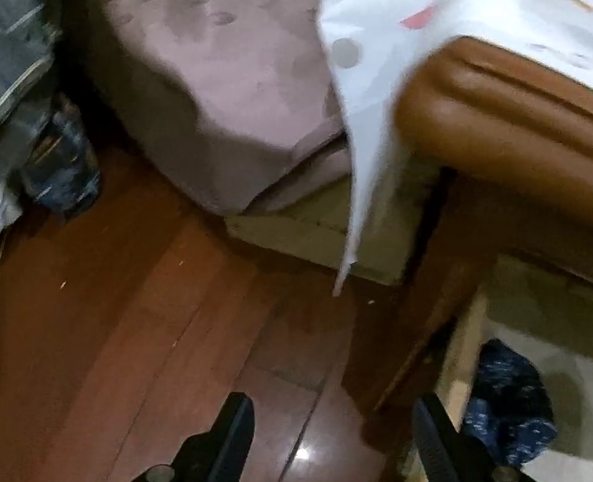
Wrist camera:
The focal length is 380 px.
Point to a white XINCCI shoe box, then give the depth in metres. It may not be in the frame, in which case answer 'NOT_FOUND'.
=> NOT_FOUND
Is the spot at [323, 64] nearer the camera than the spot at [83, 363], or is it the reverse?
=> spot at [323, 64]
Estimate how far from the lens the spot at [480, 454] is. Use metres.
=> 0.072
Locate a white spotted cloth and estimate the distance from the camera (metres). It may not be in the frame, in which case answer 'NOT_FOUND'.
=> [401, 48], 0.325 m
